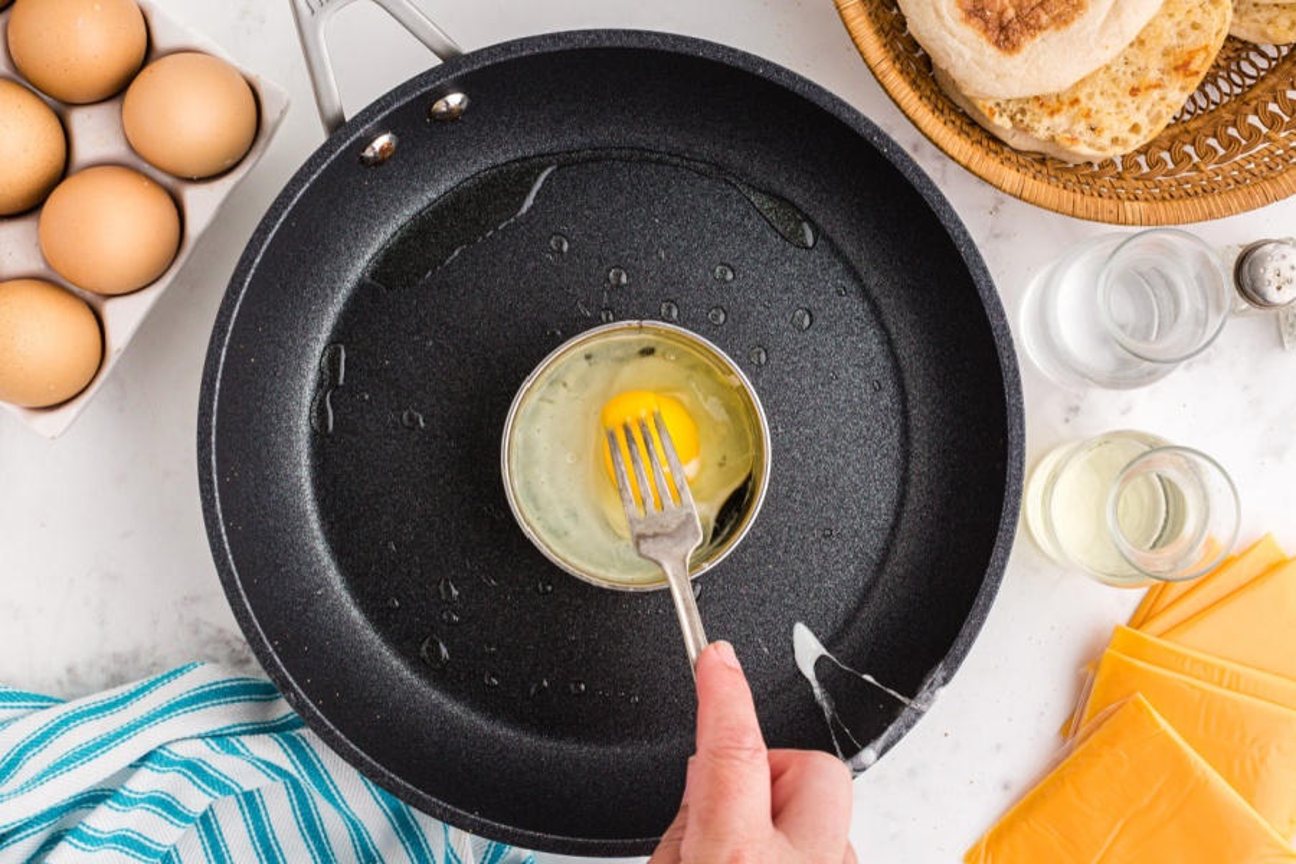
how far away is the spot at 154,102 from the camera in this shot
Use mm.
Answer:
467 mm
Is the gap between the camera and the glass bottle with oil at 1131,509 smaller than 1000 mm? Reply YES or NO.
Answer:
YES
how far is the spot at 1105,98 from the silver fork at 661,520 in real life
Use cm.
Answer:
21.8 cm
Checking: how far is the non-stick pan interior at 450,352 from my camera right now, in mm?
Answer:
498 mm
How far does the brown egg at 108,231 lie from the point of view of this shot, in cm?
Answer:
46.6 cm
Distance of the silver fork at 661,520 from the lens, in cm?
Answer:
46.1 cm
